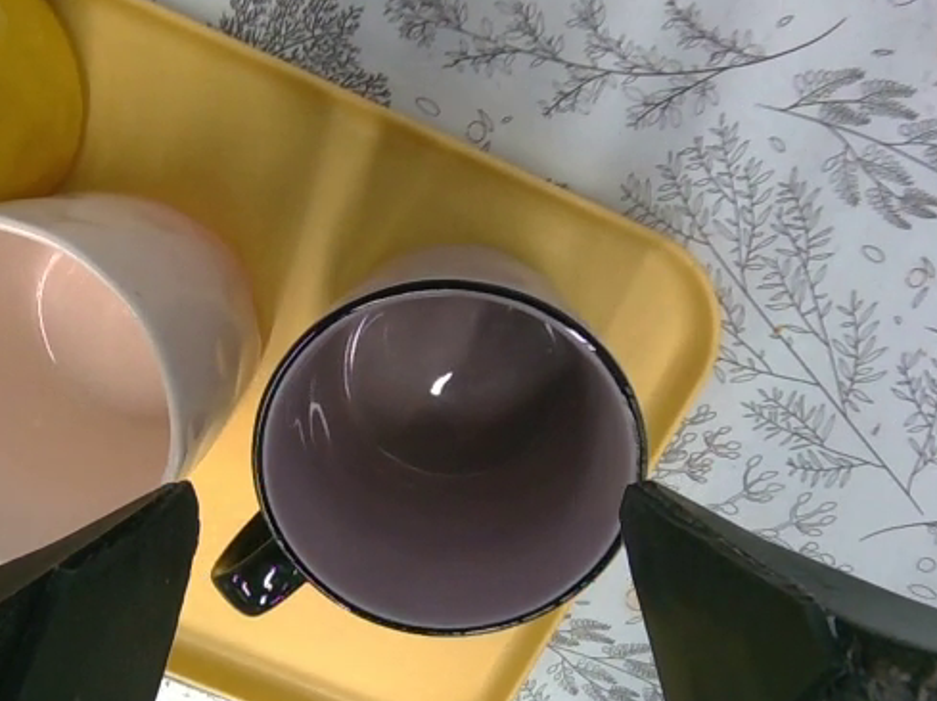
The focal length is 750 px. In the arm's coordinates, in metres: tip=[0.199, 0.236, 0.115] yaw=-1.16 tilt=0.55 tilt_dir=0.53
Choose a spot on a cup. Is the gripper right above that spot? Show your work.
Cup: at (29, 362)
Where the gripper would land: (435, 368)
Offset right in the image ≈ -0.124 m
Offset up in the image ≈ 0.005 m
Image right, in the arm's axes = (cos(yaw), sin(yaw)) = (cos(-1.16), sin(-1.16)) = (0.399, -0.917)
Image up, in the arm's axes = (-sin(yaw), cos(yaw)) = (0.917, 0.399)
Move = offset right · image right + offset up · image up = -0.124 · (0.399, -0.917) + 0.005 · (0.917, 0.399) = (-0.045, 0.116) m
New position = tip + move = (0.199, 0.236) + (-0.045, 0.116) = (0.154, 0.352) m
Length of the move = √((-0.045)² + 0.116²) = 0.124 m
Lined up (within 0.02 m)? 0.124 ≥ 0.02, so no
